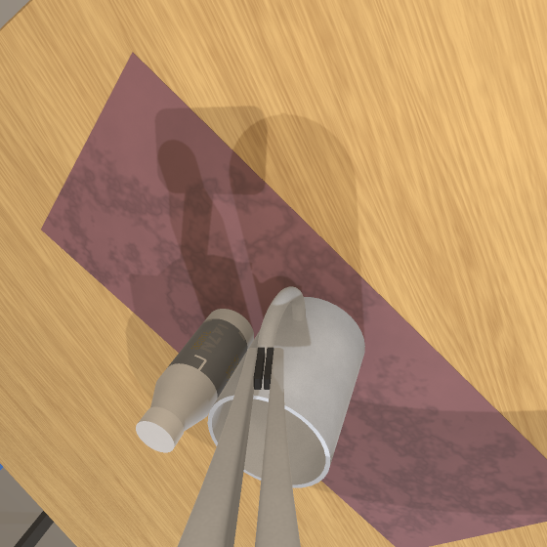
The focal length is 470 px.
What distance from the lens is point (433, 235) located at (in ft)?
0.992

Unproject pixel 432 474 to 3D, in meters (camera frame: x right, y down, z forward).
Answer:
(0.141, 0.178, 0.415)

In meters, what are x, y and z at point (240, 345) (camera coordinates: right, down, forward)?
(-0.027, 0.059, 0.382)

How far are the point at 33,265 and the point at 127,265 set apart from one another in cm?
11.9

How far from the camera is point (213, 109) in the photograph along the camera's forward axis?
312 mm

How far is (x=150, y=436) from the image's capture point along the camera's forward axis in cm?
31.7

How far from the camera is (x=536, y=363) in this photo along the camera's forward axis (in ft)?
1.060

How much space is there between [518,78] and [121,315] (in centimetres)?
37.6

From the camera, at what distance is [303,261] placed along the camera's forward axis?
0.348 m

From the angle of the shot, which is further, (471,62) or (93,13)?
(93,13)

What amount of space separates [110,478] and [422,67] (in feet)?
2.076

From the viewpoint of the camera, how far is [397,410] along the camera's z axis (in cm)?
39.1

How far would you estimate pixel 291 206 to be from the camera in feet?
1.076

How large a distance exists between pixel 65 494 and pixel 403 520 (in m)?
0.535

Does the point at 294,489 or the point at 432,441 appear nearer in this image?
the point at 432,441

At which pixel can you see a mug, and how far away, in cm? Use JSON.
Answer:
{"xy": [309, 380], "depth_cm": 29.3}

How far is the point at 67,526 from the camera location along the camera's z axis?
2.611 feet

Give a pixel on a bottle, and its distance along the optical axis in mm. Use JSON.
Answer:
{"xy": [195, 379], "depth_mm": 334}

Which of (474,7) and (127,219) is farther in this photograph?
(127,219)
